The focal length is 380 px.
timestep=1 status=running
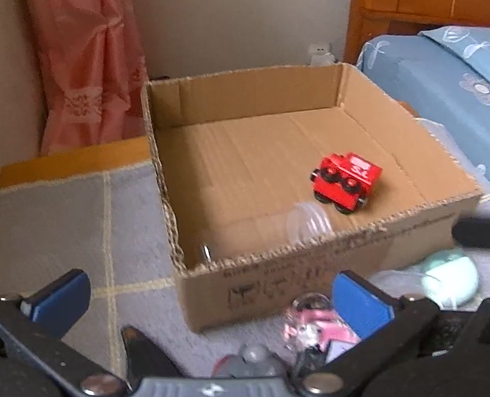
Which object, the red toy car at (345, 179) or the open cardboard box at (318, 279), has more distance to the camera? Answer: The red toy car.
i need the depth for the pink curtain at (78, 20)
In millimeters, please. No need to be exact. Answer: 673 mm.
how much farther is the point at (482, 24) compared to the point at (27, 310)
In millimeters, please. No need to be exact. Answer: 1012 mm.
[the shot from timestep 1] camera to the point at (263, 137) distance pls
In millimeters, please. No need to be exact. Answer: 417 mm.
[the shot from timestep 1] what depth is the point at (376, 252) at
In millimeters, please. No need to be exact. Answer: 264 mm.
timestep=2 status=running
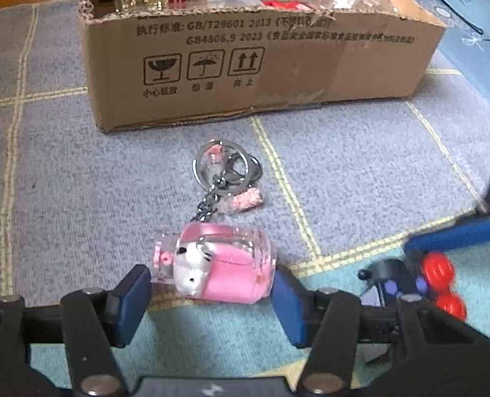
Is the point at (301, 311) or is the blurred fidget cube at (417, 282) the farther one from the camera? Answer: The blurred fidget cube at (417, 282).
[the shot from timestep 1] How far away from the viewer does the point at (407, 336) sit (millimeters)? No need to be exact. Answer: 78 mm.
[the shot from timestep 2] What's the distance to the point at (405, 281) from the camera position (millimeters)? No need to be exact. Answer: 166 mm.
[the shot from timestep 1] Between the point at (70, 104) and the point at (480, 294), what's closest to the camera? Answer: The point at (480, 294).
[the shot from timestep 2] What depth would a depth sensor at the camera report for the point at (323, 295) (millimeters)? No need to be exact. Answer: 115 mm.
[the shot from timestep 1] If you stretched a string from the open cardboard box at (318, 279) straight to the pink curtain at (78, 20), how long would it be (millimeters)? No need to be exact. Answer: 714 mm.
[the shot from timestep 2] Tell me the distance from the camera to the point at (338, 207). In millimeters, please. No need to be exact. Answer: 217 mm.
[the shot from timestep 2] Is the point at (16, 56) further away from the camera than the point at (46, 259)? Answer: Yes.
